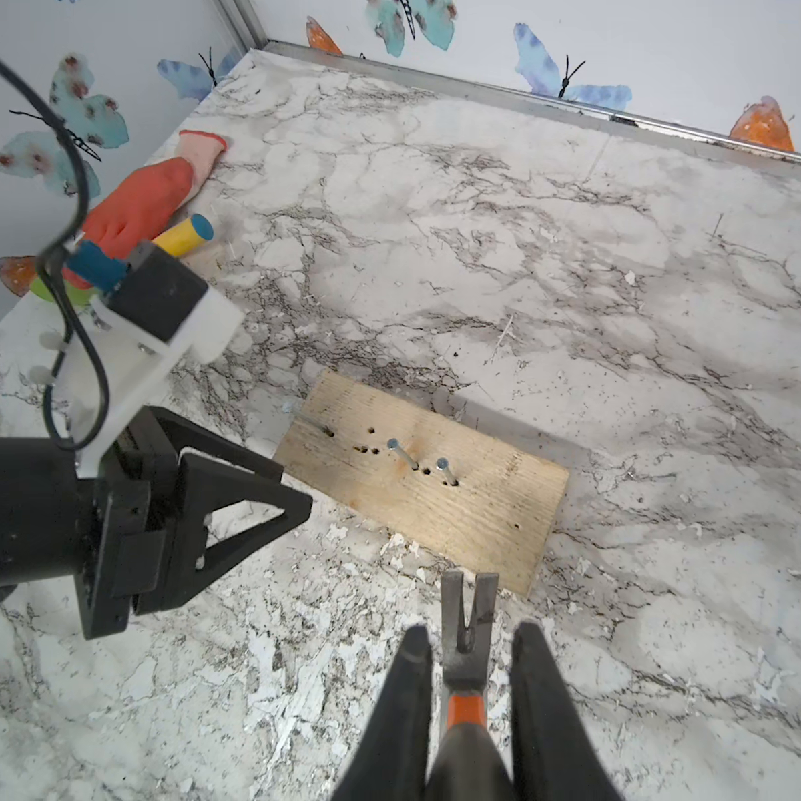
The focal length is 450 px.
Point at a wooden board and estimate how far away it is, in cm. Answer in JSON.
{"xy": [481, 521], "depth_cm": 28.3}
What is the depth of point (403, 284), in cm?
41.5
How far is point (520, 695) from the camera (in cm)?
6.7
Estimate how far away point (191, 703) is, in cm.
31.1
